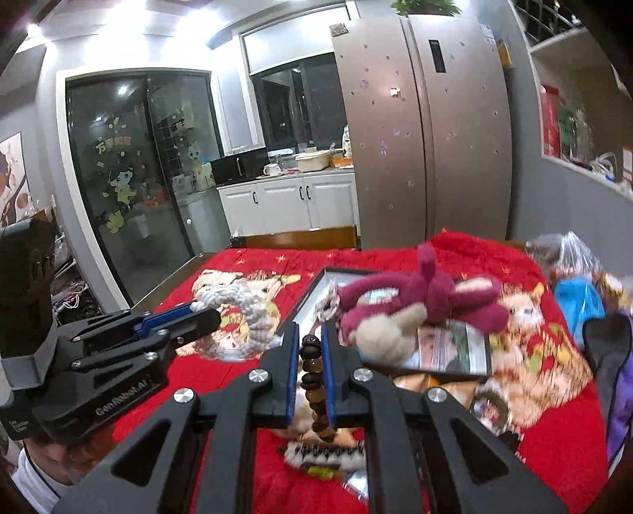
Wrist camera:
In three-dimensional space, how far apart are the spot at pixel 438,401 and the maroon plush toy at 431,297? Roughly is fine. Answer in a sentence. The spot at pixel 438,401 and the maroon plush toy at 431,297 are 29cm apart.
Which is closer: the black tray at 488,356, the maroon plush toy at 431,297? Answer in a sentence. Between the black tray at 488,356 and the maroon plush toy at 431,297, the one closer to the camera is the black tray.
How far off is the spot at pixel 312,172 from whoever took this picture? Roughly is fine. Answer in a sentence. The estimated depth of the spot at pixel 312,172 from the camera is 176cm.
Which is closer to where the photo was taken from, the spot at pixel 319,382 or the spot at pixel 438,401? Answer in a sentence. Between the spot at pixel 319,382 and the spot at pixel 438,401, the lens is nearest to the spot at pixel 438,401.
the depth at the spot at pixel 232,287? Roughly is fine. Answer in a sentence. Measured from the camera, the spot at pixel 232,287 is 18cm away.
